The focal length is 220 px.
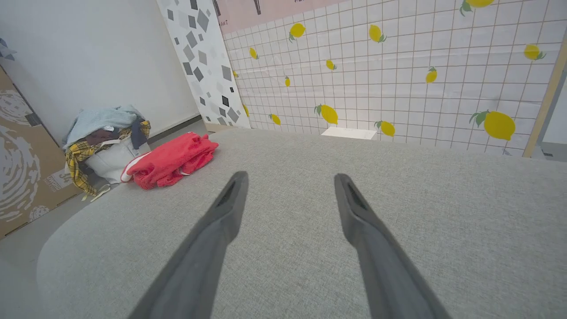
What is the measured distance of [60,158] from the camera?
1.30m

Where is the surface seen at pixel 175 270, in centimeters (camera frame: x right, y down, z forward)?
(-2.9, 3.0, 5.9)

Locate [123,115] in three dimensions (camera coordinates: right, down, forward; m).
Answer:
(-0.963, -0.262, 1.306)

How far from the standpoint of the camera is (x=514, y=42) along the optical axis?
21.07 inches

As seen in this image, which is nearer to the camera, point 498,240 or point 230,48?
point 498,240

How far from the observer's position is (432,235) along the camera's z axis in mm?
208

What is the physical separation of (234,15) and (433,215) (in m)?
1.16

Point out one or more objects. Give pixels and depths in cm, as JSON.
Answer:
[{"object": "heaped laundry bag", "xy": [106, 161], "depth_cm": 130.2}]

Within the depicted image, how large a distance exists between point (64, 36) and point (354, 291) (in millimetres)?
2082

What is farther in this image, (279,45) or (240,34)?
(240,34)

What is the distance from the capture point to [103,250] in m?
0.30

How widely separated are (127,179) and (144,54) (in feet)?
5.56

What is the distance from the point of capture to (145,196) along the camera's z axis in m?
0.40

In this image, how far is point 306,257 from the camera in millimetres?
219

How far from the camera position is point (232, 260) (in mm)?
236

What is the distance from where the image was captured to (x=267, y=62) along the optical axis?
3.449 feet

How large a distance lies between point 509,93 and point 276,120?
925mm

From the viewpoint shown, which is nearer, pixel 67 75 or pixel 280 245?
pixel 280 245
